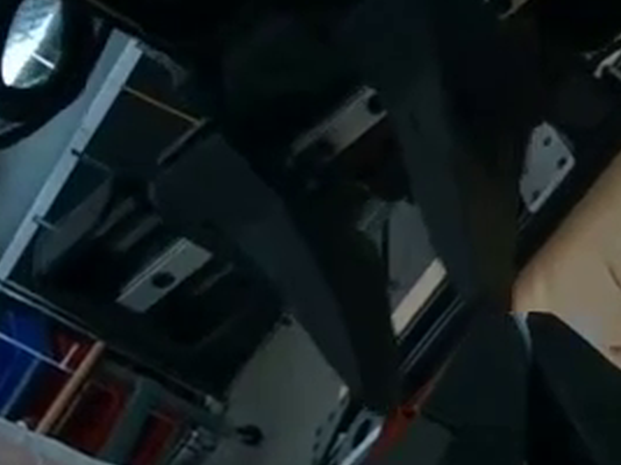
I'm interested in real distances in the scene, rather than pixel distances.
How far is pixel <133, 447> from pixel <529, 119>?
~4.184 m
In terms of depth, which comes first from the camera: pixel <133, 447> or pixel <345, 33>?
Pixel <345, 33>, I think.
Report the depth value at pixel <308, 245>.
0.167 m.
